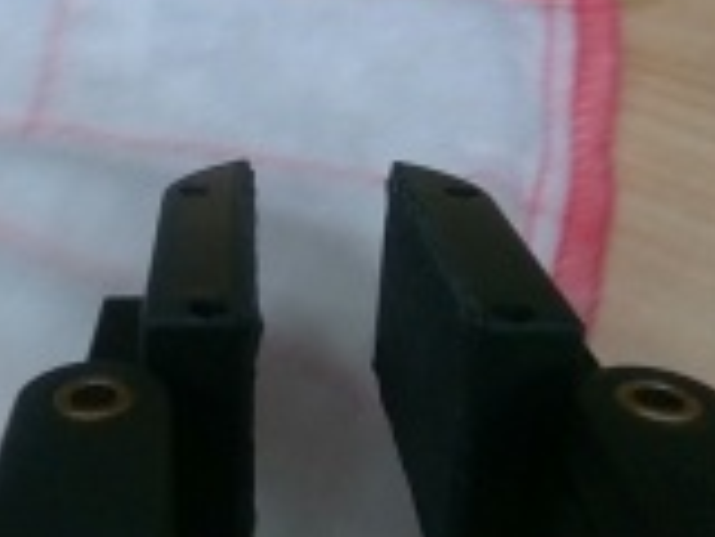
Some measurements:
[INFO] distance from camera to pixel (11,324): 102 mm
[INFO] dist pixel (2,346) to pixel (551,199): 89 mm
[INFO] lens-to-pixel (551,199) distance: 155 mm
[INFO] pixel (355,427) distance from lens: 113 mm
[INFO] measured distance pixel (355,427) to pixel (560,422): 38 mm
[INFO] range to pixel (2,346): 101 mm
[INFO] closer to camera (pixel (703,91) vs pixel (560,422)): Pixel (560,422)
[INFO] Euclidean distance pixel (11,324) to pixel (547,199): 86 mm
